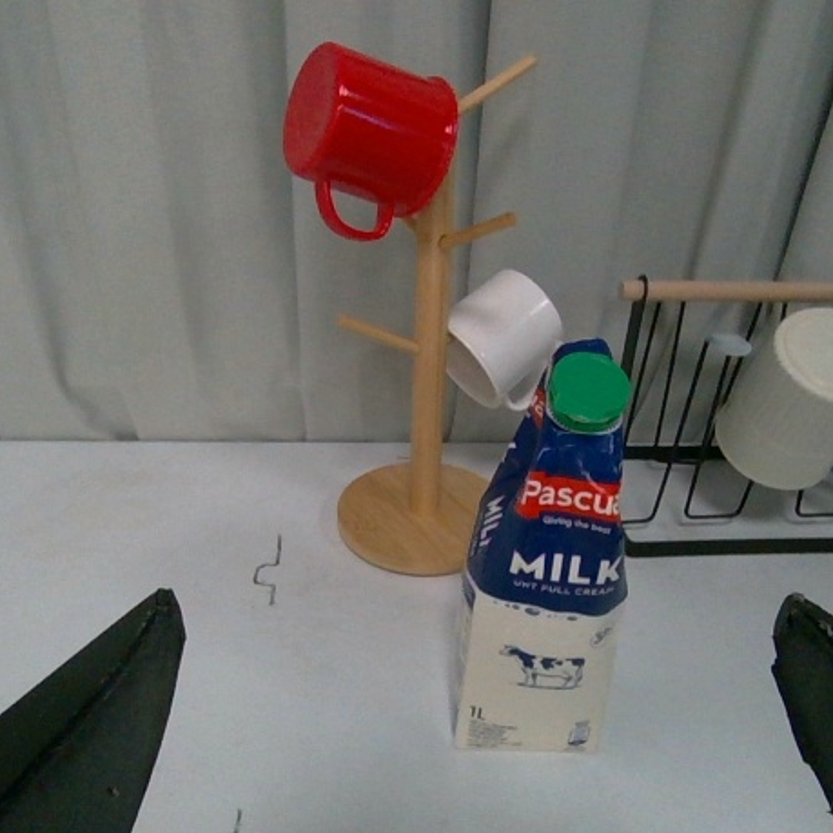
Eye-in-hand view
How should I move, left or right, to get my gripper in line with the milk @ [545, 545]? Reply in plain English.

Pretty sure it's right.

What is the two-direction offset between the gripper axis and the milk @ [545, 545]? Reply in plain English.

You'd move 5.0 centimeters to the right and 11.1 centimeters down.

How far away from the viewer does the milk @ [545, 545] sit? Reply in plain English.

I'd estimate 29.2 centimeters.

